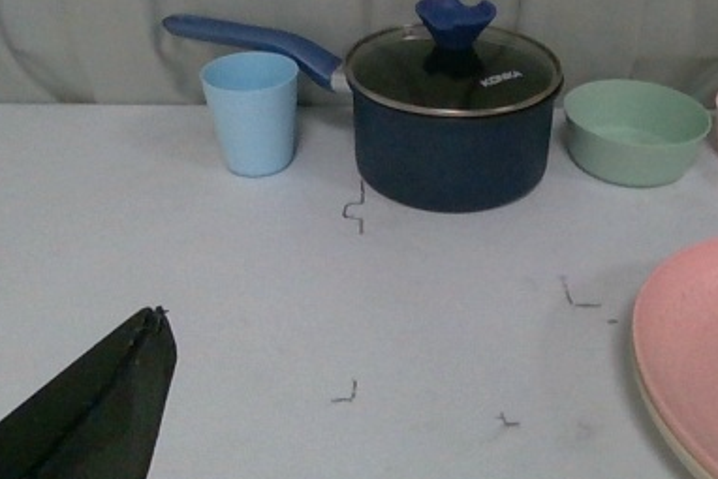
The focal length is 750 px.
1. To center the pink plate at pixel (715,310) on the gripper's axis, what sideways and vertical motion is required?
Right by 19 cm; down by 24 cm
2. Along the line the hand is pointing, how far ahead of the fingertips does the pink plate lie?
27 cm
